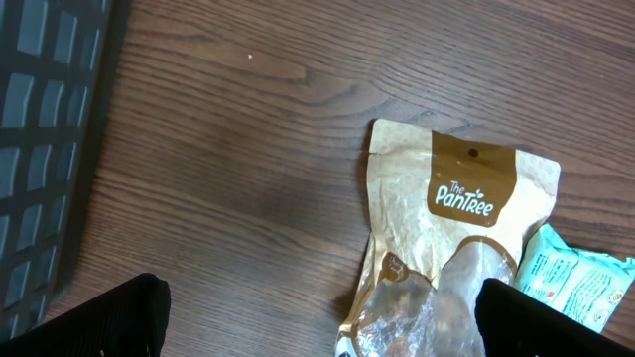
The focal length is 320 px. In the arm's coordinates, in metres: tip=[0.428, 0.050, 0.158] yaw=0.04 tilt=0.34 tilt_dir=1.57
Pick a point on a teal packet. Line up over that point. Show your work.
Teal packet: at (576, 279)
Spot straight below the gripper: (315, 197)
Error right in the image ≈ 0.198 m
Error up in the image ≈ -0.056 m
Image right, in the arm's axes = (cos(yaw), sin(yaw)) = (cos(0.04), sin(0.04)) = (0.999, 0.040)
Image up, in the arm's axes = (-sin(yaw), cos(yaw)) = (-0.040, 0.999)
Move = error right * image right + error up * image up = 0.198 * (0.999, 0.040) + (-0.056) * (-0.040, 0.999) = (0.200, -0.048) m
Target = tip + move = (0.428, 0.050) + (0.200, -0.048) = (0.628, 0.002) m
Length of the move = sqrt(0.200^2 + (-0.048)^2) = 0.206 m
Lined up before moving (within 0.02 m)? 0.206 >= 0.02, so no
